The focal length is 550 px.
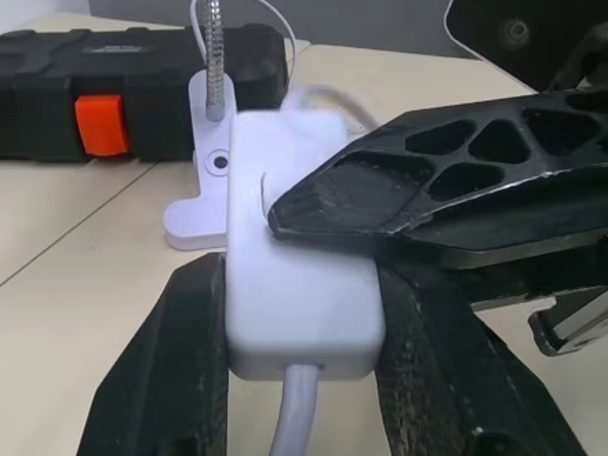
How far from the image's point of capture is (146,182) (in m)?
0.36

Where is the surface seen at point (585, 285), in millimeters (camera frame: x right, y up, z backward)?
(54, -11, -111)

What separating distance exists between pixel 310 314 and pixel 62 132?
1.114 feet

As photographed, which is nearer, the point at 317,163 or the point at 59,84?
the point at 317,163

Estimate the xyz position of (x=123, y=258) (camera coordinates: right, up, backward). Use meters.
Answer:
(-0.100, -0.017, -0.294)

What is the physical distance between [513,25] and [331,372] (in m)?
0.11

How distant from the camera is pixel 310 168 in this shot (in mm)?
96

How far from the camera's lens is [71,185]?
0.36 meters

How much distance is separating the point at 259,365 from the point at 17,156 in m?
0.37

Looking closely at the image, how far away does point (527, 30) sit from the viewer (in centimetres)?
14.4

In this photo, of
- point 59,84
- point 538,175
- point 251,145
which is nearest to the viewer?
point 538,175

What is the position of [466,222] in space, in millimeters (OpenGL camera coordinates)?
(24, 1, -85)

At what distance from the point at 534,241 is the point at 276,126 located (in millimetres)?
51

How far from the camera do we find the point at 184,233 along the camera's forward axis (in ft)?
0.96

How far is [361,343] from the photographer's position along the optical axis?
0.08 m

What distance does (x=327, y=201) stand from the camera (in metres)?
0.09

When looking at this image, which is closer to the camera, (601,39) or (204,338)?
(204,338)

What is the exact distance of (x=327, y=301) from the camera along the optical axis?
82mm

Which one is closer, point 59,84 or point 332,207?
point 332,207

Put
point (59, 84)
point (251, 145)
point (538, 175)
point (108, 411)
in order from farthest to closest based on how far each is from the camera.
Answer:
point (59, 84) → point (251, 145) → point (538, 175) → point (108, 411)

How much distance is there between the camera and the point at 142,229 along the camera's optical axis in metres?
0.32
